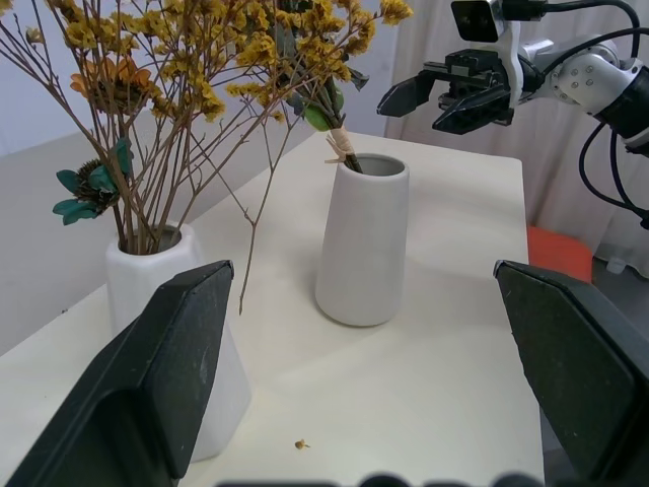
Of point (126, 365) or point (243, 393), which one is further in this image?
point (243, 393)

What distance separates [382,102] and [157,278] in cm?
26.3

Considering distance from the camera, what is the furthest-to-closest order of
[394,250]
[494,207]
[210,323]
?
[494,207], [394,250], [210,323]

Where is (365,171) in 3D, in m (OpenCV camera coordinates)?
(0.033, -0.059, 0.321)

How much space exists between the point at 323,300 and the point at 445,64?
0.237 metres

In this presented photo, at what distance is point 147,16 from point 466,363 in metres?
0.311

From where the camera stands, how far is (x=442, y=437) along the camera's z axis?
264mm

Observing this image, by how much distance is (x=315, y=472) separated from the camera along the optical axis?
24.2cm

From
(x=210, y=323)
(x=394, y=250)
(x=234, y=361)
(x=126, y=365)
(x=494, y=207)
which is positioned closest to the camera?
(x=126, y=365)

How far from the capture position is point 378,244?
1.009 ft

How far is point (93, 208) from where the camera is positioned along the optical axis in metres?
0.189

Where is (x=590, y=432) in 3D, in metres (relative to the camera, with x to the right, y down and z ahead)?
(0.046, 0.032, 0.068)

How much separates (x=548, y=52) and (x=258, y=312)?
356 millimetres

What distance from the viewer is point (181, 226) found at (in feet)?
0.648

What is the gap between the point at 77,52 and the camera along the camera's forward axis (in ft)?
0.528

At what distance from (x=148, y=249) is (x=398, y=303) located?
0.733 feet

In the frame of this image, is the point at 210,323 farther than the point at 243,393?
No

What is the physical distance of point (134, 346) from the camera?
0.209ft

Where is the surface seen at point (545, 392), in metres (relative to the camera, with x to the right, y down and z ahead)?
(0.046, 0.030, 0.081)

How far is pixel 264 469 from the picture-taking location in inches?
9.51

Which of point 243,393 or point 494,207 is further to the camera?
point 494,207

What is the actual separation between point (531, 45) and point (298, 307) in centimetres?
33.1

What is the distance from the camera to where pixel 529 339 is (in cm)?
8.6
